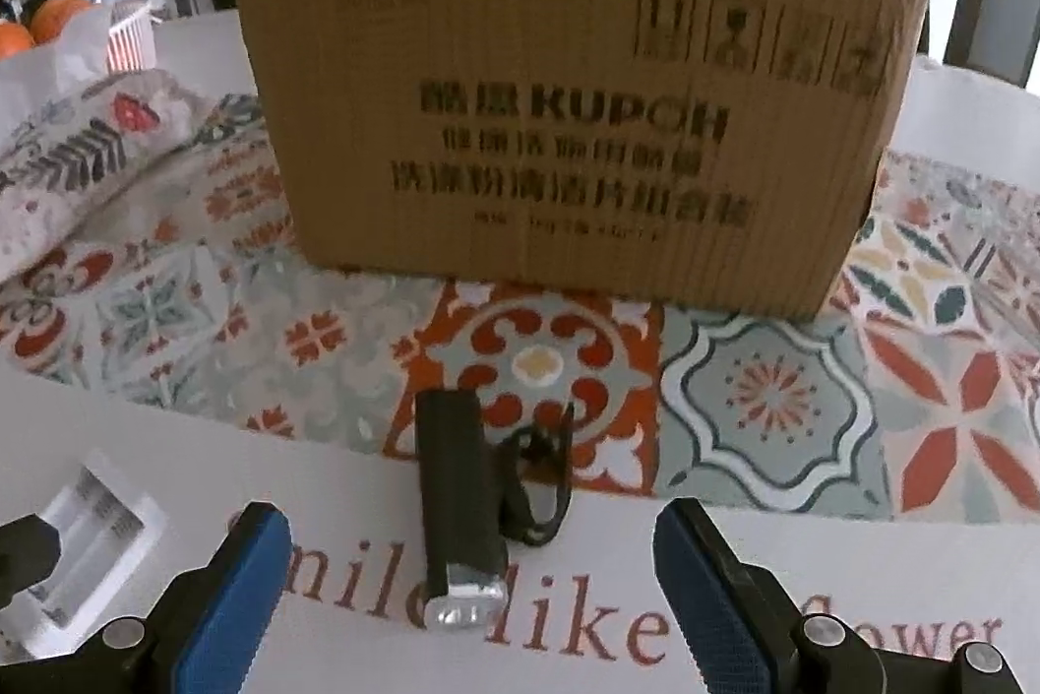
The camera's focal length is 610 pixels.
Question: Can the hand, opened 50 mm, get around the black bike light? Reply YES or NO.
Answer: YES

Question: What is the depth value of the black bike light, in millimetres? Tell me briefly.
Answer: Roughly 144 mm.

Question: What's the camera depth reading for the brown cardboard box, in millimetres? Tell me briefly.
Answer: Around 174 mm.

